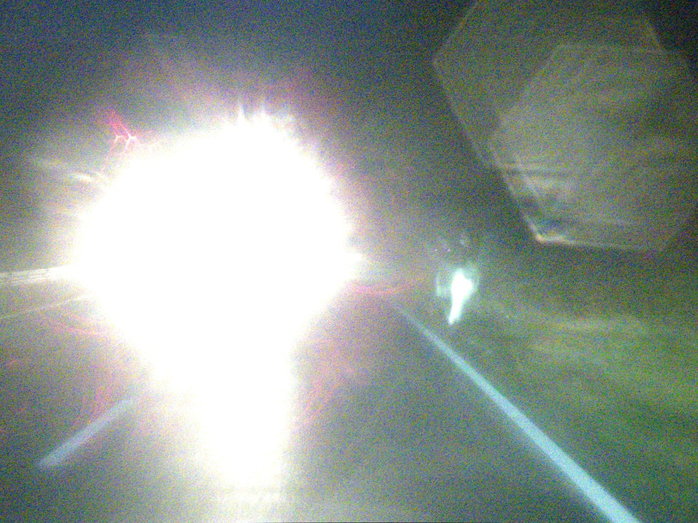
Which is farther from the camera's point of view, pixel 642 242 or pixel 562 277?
pixel 562 277

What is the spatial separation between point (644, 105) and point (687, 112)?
4.48 meters

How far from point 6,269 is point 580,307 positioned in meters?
12.4

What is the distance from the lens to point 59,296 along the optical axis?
34.4 metres

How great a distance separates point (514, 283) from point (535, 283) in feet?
4.55

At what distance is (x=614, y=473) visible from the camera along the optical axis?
9.87 meters

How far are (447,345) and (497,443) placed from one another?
10.3 m

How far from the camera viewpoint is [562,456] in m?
10.7

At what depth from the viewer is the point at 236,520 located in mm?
8057

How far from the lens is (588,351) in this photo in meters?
18.9

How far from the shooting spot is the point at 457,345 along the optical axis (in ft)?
69.3

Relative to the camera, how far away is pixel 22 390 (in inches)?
573

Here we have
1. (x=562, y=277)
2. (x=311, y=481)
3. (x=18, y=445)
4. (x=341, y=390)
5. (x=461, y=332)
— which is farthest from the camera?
(x=562, y=277)

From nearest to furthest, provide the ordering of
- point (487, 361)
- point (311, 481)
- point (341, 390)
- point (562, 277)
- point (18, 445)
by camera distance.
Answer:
point (311, 481) < point (18, 445) < point (341, 390) < point (487, 361) < point (562, 277)

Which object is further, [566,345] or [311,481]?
[566,345]

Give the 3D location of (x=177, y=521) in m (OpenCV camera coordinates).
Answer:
(-0.92, 1.39, 8.03)

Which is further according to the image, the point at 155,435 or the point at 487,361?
the point at 487,361

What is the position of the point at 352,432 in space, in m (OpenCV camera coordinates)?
(0.03, 1.32, 11.62)

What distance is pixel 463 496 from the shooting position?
28.7 ft

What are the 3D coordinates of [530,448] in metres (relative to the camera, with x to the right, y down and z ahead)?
(1.34, 1.38, 11.02)

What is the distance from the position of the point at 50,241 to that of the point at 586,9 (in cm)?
1715

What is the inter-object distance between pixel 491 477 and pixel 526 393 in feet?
16.9

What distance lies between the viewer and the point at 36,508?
8468mm
